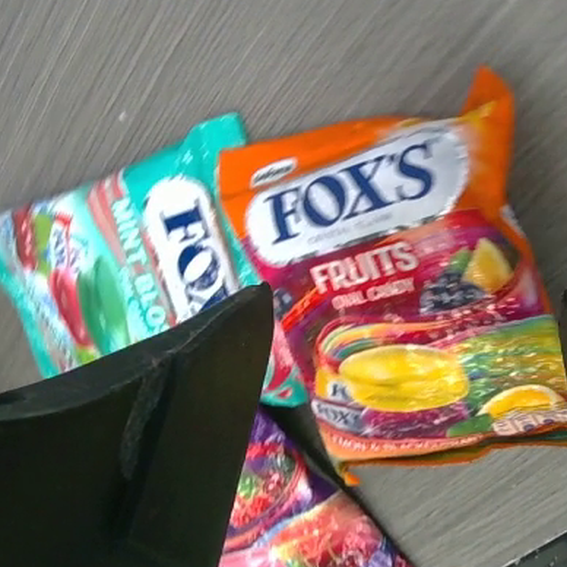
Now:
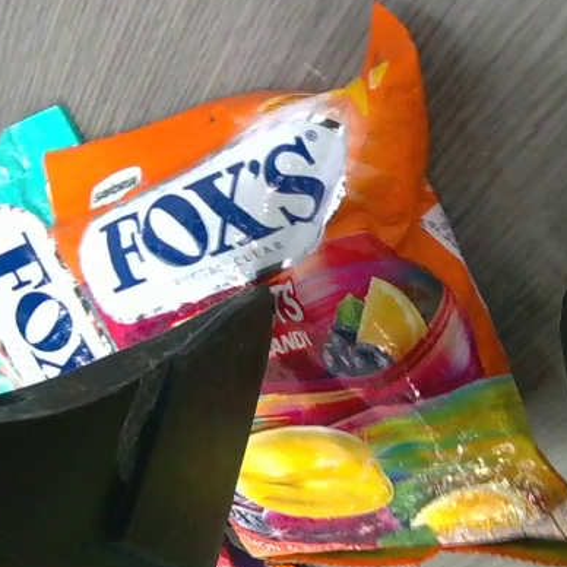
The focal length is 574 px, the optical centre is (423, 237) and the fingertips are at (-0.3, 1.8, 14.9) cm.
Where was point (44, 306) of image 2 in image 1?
[201, 254]
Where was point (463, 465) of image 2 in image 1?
[522, 370]
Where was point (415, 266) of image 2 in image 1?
[504, 236]
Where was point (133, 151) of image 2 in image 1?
[289, 149]
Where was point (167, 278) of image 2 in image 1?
[312, 234]
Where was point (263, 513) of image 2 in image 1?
[363, 412]
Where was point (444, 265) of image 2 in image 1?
[517, 240]
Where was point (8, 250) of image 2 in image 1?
[182, 211]
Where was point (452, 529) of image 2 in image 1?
[505, 415]
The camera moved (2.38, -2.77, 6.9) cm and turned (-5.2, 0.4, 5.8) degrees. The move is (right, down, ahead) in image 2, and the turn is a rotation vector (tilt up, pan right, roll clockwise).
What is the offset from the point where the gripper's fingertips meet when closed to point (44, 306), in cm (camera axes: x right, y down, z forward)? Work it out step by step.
In image 1: (201, 254)
Lens distortion: small
Without the rotation = (201, 254) rotated by (5.2, -0.4, -5.8) degrees = (197, 225)
Shift in x = 197 - 44 = 153 px
Pixels from centre = 197 - 423 = -226 px
Depth = (focal length × move right - pixels from centre × move ahead) / shift = (574 × 2.38 - (-226) × 6.9) / 153 = (1366.12 - (-1559.4)) / 153 = 2925.52 / 153 = 19.1 cm
Right of the camera = (x - centre x) × depth / focal length = (44 - 423) × 19.1 / 574 = -12.6 cm
Down from the camera = (y - centre y) × depth / focal length = (306 - 237) × 19.1 / 574 = 2.3 cm
Offset = (right, down, depth) - fingertips = (-12.6, 2.3, 19.1) - (-0.3, 1.8, 14.9) = (-12.3, 0.5, 4.2) cm
Between the fingers? no
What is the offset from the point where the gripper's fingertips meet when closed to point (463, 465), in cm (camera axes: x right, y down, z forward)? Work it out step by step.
In image 1: (522, 370)
Lens distortion: small
Without the rotation = (522, 370) rotated by (5.2, -0.4, -5.8) degrees = (526, 306)
Shift in y = 306 - 465 = -159 px
Pixels from centre = 306 - 237 = 69 px
Depth = (focal length × move down - pixels from centre × move ahead) / shift = (574 × (-2.77) - 69 × 6.9) / (-159) = (-1589.98 - 476.1) / (-159) = -2066.08 / (-159) = 13.0 cm
Right of the camera = (x - centre x) × depth / focal length = (463 - 423) × 13.0 / 574 = 0.9 cm
Down from the camera = (y - centre y) × depth / focal length = (465 - 237) × 13.0 / 574 = 5.2 cm
Offset = (right, down, depth) - fingertips = (0.9, 5.2, 13.0) - (-0.3, 1.8, 14.9) = (1.2, 3.4, -1.9) cm
Between the fingers? maybe
